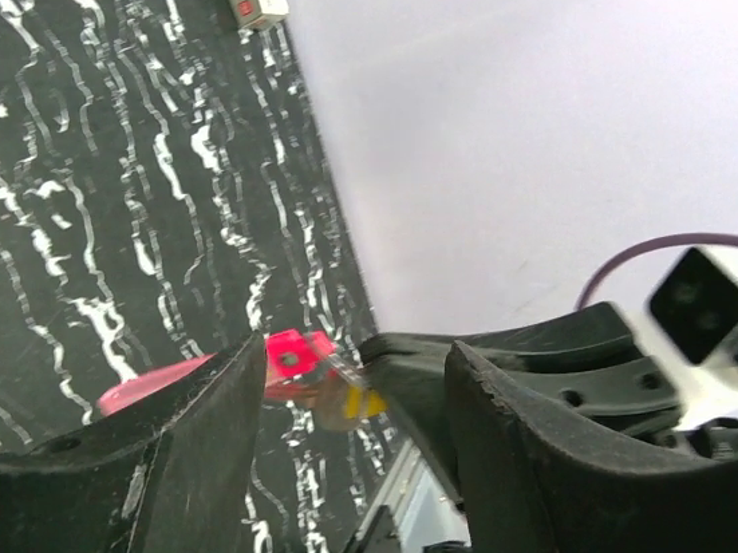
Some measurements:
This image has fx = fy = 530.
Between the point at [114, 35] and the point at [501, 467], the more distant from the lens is the point at [114, 35].
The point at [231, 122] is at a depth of 0.494m.
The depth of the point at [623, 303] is 0.632m.
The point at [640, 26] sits 0.556m from the camera.
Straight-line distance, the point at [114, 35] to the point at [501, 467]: 0.416m.
